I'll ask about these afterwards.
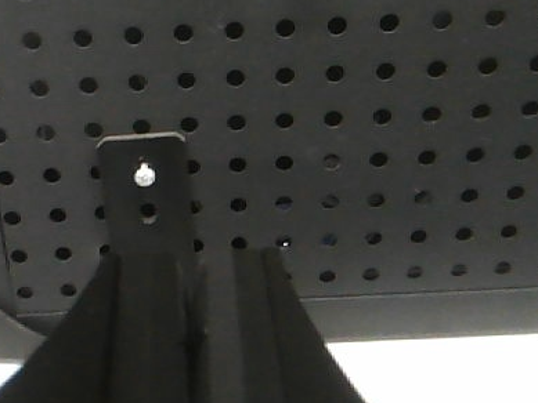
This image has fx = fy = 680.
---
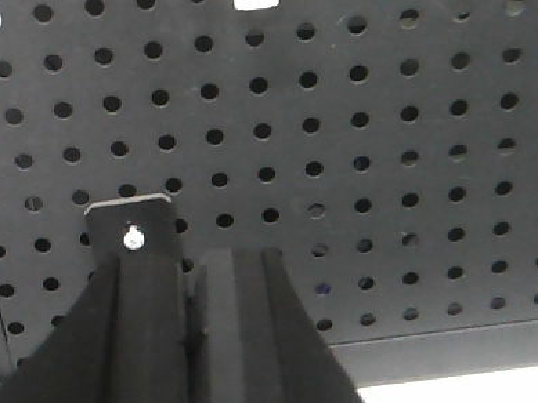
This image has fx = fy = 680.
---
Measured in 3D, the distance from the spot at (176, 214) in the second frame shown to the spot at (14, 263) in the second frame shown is 6 centimetres.
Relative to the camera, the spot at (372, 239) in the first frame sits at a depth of 26 centimetres.
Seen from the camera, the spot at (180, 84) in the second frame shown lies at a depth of 21 centimetres.
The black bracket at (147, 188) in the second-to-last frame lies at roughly 22 centimetres from the camera.
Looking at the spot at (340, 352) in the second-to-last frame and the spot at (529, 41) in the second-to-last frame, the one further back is the spot at (340, 352) in the second-to-last frame.
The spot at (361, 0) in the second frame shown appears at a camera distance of 20 centimetres.
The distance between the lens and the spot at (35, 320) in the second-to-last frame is 25 centimetres.
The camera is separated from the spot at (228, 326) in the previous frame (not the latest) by 9 centimetres.
